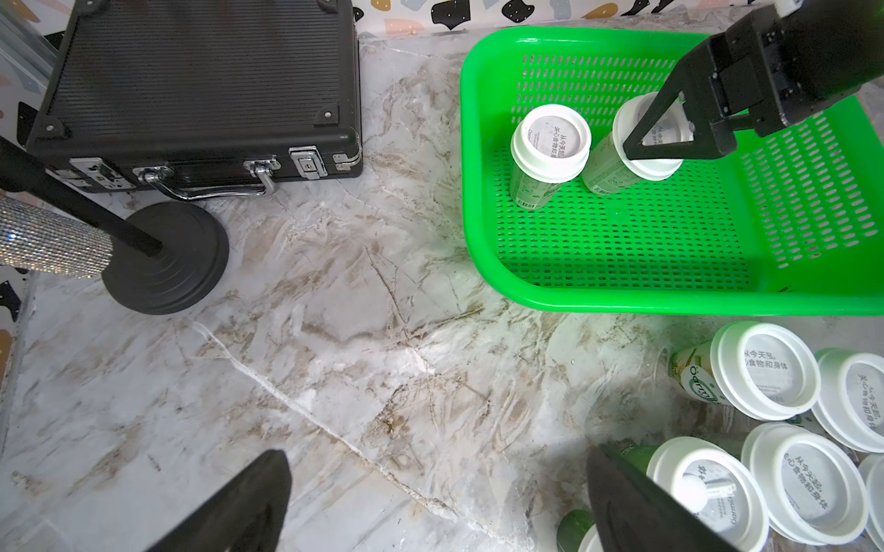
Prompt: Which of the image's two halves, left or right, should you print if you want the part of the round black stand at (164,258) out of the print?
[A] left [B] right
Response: B

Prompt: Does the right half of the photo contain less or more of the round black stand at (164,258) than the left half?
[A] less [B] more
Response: A

